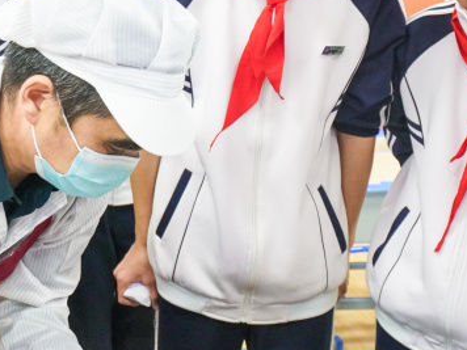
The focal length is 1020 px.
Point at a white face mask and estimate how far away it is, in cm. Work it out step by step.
Position in the image: (84, 168)
Edge pixels: (34, 154), (126, 180)
Size in the image = sqrt((126 - 34)**2 + (180 - 154)**2) = 96 px
Real size ~ 13.7 cm
Distance from the camera = focal length * real size / size in the image = 1020 * 13.7 / 96 = 145.6 cm
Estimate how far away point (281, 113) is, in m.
1.999
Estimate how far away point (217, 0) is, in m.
1.986
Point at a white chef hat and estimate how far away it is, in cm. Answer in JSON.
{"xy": [113, 50], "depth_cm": 135.7}
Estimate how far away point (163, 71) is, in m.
1.390
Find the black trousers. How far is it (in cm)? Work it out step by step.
Position in the image: (231, 338)
Edge pixels: (156, 337), (329, 342)
Size in the image = sqrt((329 - 156)**2 + (342 - 337)**2) = 173 px
Real size ~ 36.8 cm
Distance from the camera = focal length * real size / size in the image = 1020 * 36.8 / 173 = 217.0 cm
